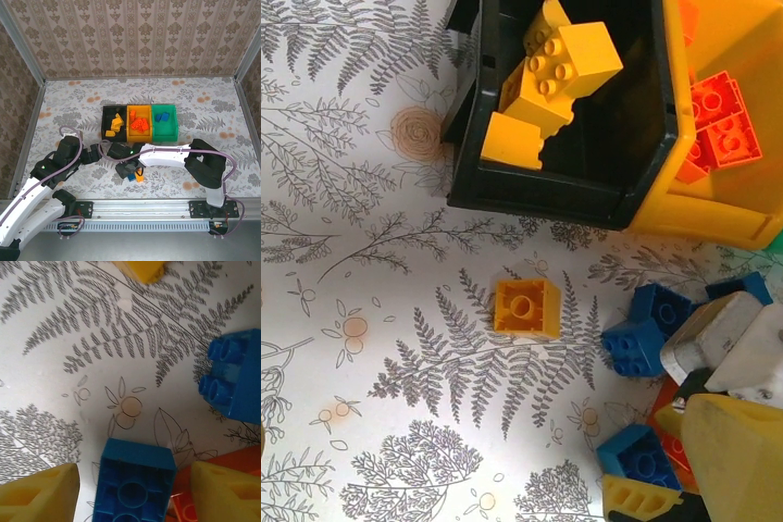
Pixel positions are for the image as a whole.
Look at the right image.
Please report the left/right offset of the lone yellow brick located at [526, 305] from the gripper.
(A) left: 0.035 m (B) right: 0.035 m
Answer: B
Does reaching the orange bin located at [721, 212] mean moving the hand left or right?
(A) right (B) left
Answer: A
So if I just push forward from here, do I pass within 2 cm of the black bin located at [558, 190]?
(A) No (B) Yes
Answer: A
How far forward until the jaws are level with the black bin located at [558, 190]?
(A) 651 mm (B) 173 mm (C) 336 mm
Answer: B
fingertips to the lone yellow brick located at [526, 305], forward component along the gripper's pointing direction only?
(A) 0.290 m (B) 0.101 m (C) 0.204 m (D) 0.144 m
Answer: D
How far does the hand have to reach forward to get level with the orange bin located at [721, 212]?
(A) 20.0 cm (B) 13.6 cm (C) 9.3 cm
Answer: A
